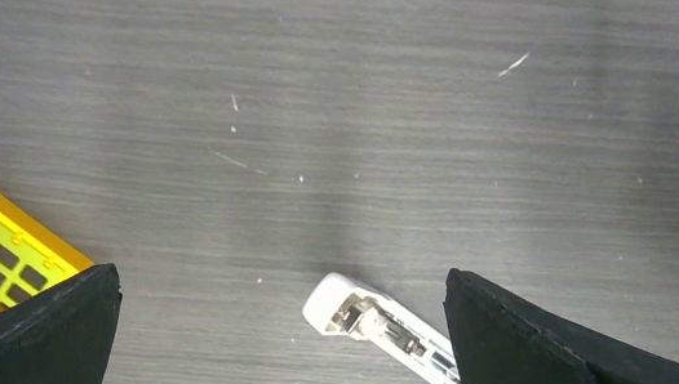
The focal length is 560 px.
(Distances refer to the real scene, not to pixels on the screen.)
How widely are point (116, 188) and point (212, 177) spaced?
0.07 m

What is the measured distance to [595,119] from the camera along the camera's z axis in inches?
15.22

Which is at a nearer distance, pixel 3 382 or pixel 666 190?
pixel 3 382

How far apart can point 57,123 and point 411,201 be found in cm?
24.3

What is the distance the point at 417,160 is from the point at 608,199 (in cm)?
13.0

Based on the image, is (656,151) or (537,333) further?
(656,151)

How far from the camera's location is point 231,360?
0.36 metres

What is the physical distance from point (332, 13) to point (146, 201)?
17.6 centimetres

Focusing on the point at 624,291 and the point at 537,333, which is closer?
the point at 537,333

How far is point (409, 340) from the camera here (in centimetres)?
34.9

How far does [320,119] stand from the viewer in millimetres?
373

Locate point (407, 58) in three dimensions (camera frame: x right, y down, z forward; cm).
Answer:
(4.4, -8.8, 37.8)

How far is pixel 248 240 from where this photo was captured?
0.37 m

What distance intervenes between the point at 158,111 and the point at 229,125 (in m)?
0.05

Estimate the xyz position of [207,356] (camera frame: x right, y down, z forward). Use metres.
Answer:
(-0.089, 0.110, 0.364)

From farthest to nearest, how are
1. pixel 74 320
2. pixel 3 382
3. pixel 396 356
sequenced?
pixel 396 356 > pixel 74 320 > pixel 3 382

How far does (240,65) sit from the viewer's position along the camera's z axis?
1.212 feet

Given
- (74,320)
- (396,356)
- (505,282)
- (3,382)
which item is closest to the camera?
(3,382)

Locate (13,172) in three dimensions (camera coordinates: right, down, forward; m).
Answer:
(-0.220, -0.014, 0.357)

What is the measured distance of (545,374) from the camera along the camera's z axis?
0.304 feet

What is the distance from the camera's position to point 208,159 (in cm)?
36.7

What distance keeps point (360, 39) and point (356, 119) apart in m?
0.05

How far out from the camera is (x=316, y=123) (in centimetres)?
37.3
